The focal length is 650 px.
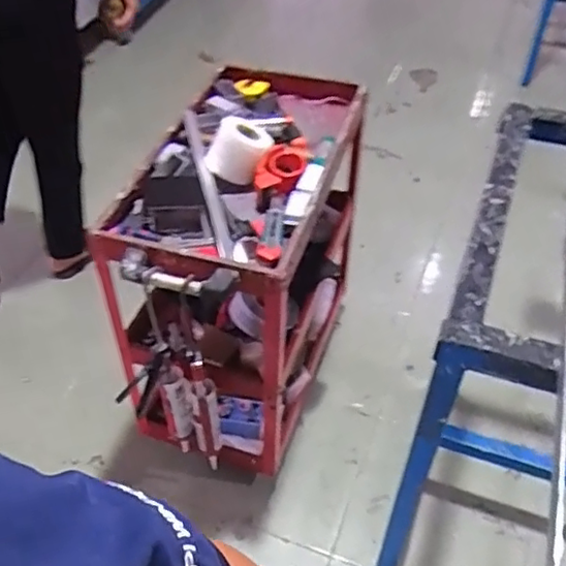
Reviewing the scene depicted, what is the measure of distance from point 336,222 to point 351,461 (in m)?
0.614

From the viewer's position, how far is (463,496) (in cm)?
154.6

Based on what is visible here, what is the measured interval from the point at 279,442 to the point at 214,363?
33.7 cm

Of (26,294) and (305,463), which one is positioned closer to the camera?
(305,463)

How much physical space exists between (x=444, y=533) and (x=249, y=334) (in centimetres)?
66.0

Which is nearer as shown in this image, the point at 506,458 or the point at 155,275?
the point at 155,275

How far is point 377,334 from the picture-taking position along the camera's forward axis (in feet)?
6.445

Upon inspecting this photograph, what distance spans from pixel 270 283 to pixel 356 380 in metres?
0.818

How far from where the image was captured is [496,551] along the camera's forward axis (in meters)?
1.448

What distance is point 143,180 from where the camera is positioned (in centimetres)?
127.2

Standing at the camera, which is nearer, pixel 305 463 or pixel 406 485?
pixel 406 485

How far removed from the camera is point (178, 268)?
1.111 metres

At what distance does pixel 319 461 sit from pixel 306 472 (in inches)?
1.83

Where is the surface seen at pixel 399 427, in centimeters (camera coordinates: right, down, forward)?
(30.1, 37.6, 168.1)

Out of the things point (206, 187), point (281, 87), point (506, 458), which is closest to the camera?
point (206, 187)

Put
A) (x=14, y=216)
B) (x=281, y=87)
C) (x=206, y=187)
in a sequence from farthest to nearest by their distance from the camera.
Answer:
(x=14, y=216) > (x=281, y=87) > (x=206, y=187)

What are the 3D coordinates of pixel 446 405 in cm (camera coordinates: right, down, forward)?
(22.8, 17.2, 91.2)

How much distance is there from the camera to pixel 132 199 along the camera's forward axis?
49.58 inches

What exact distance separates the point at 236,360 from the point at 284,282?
32.9cm

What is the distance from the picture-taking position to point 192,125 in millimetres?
1440

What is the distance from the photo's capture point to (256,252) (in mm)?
1122

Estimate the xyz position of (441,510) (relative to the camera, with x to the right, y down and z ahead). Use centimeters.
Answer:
(37.6, 54.2, 152.8)

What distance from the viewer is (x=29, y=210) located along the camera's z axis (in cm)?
238.5
